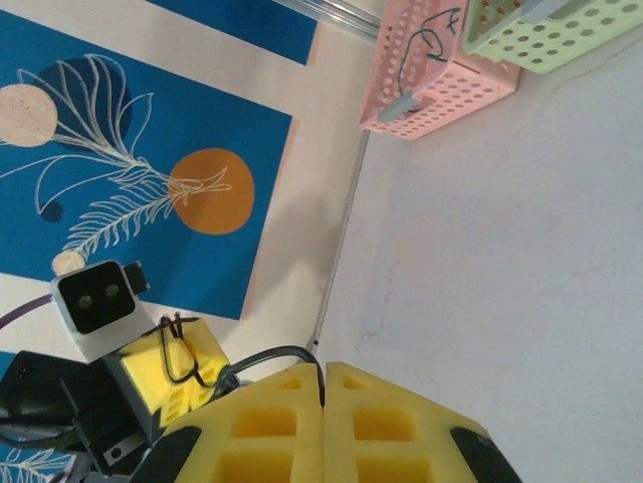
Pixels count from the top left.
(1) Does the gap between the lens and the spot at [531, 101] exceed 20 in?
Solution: no
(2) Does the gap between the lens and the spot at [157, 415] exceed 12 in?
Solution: no
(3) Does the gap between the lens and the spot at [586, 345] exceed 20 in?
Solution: no
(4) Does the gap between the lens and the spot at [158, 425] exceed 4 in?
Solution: yes
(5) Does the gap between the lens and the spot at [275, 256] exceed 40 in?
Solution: no
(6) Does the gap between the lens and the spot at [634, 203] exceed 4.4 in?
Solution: yes
